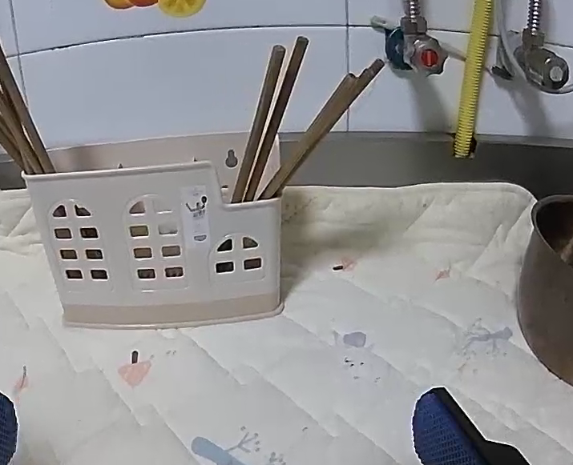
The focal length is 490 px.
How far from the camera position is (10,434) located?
9.4 cm

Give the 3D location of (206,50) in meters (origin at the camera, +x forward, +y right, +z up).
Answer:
(0.447, -0.073, 0.175)

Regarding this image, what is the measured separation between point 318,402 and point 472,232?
0.266 metres

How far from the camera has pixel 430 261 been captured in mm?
479

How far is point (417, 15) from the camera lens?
0.408m

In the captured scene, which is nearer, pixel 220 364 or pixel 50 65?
pixel 220 364

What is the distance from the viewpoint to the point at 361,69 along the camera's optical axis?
465 mm

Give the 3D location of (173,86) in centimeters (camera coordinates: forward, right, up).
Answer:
(46.1, -10.8, 14.5)

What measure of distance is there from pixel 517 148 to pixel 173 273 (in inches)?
14.71

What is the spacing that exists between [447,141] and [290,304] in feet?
0.755

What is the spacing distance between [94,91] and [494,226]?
435mm

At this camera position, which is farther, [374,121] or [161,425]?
[374,121]

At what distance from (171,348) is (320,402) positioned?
126mm

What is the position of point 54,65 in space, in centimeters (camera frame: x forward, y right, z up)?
(43.9, -22.8, 17.4)

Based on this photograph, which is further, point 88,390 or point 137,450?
point 88,390

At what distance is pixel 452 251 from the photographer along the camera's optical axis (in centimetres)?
48.5

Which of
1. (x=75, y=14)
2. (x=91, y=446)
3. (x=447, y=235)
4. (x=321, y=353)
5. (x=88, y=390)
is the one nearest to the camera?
(x=91, y=446)

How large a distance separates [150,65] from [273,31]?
12.4 centimetres

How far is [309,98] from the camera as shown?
476 mm

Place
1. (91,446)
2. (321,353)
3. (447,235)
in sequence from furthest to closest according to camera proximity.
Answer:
1. (447,235)
2. (321,353)
3. (91,446)

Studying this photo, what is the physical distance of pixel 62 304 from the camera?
1.264 ft

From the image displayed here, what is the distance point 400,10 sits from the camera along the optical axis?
43.7 centimetres

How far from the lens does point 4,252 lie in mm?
470
